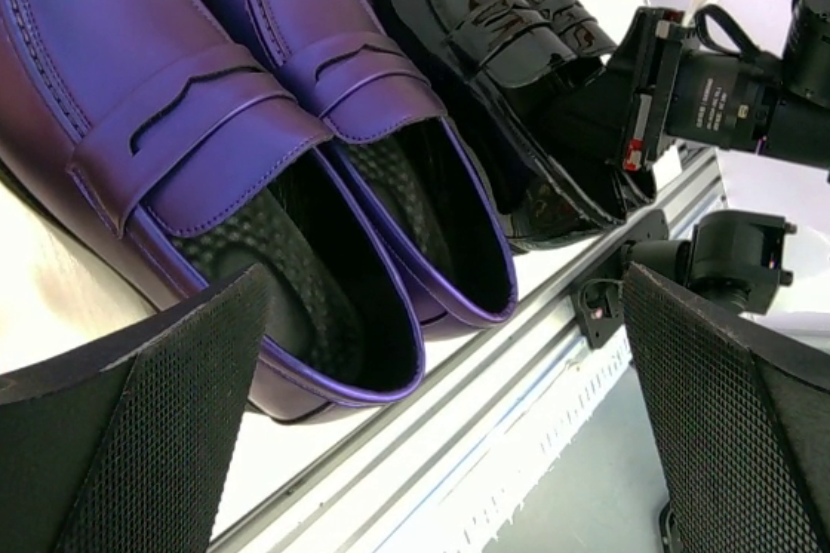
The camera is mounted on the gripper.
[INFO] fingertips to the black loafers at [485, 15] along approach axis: 24.0 cm.
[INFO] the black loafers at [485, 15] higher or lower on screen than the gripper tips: Higher.
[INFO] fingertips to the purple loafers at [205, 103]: 12.8 cm.
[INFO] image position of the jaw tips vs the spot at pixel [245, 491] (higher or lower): Higher.
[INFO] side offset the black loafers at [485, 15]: 2.3 cm to the right.
